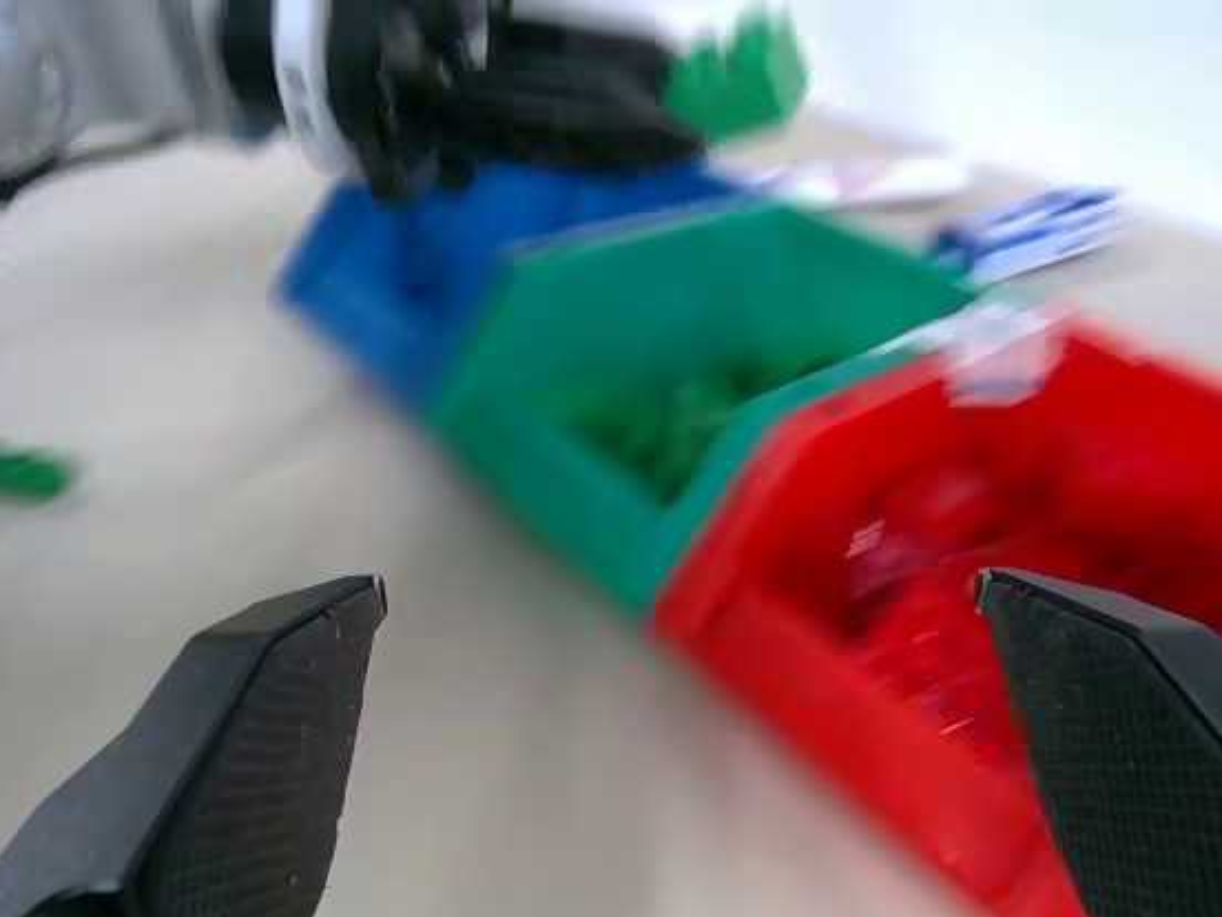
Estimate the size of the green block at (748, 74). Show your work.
Real span ≈ 3.8 cm
Opposite edges: (664, 100), (802, 58)
Span in pixels = √((802 − 664)² + (100 − 58)²) = 144 px
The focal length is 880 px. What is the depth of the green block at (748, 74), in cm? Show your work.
Distance from the camera = focal length × real span / span in pixels = 880 × 3.8 / 144 = 23.2 cm
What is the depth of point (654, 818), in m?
0.22
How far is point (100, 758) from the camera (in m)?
0.06
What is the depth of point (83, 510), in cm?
30.9
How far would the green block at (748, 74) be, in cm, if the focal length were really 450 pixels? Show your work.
Distance from the camera = focal length × real span / span in pixels = 450 × 3.8 / 144 = 11.9 cm
